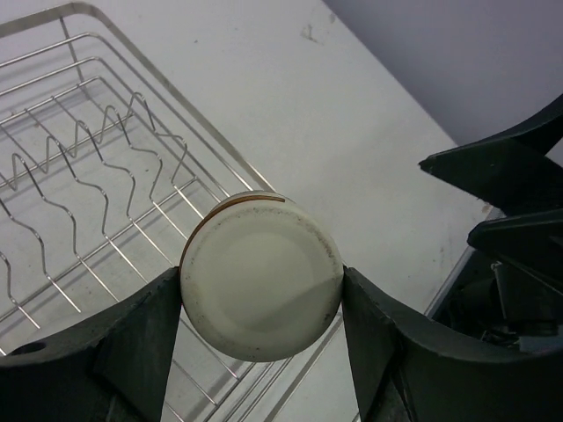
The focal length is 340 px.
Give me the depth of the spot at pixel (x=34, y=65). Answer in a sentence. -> The spot at pixel (x=34, y=65) sits 0.405 m from the camera.
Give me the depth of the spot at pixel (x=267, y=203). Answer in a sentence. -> The spot at pixel (x=267, y=203) sits 0.132 m from the camera.
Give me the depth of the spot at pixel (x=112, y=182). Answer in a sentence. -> The spot at pixel (x=112, y=182) sits 0.390 m from the camera.
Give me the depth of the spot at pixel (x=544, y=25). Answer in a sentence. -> The spot at pixel (x=544, y=25) sits 0.494 m from the camera.
